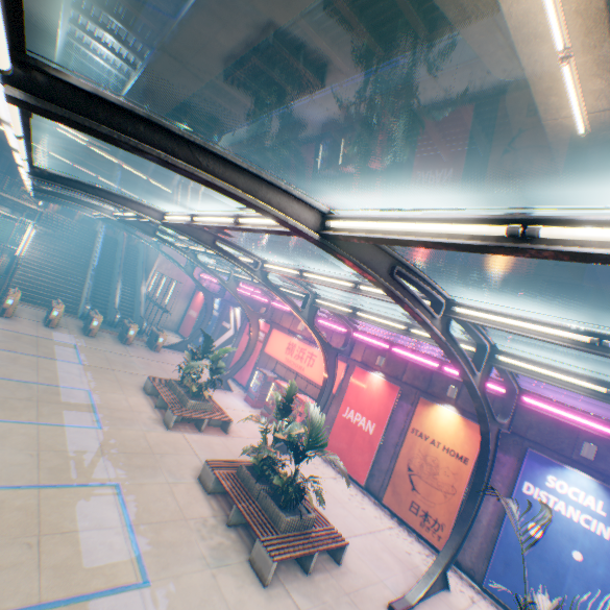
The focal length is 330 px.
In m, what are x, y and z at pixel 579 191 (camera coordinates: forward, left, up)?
(9.79, -8.36, 3.47)

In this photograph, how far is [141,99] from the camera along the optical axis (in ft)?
62.6

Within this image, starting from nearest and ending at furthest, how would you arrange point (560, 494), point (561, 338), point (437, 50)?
1. point (561, 338)
2. point (560, 494)
3. point (437, 50)

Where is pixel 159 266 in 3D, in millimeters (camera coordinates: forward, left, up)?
(30635, 13188, 3554)

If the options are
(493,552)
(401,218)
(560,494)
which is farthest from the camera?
(493,552)

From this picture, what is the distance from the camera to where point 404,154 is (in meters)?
16.9

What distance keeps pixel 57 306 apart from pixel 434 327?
2062cm

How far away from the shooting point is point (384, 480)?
13.5 meters

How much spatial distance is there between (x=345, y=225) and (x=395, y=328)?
735 centimetres

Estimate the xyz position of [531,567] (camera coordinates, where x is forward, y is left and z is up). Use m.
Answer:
(9.51, -6.45, -7.45)

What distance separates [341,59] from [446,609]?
1805cm

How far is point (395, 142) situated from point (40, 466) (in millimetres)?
17904

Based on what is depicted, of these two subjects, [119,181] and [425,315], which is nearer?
[425,315]

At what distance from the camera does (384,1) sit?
32.2ft

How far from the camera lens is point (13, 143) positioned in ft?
17.3

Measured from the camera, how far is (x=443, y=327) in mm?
6774

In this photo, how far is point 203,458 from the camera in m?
11.7

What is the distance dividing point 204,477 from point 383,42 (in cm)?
1553

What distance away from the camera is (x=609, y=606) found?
27.2 ft

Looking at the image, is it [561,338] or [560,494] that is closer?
[561,338]

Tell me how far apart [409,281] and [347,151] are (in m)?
14.8

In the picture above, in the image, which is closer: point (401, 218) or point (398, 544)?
point (401, 218)

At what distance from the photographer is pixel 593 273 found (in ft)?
51.7
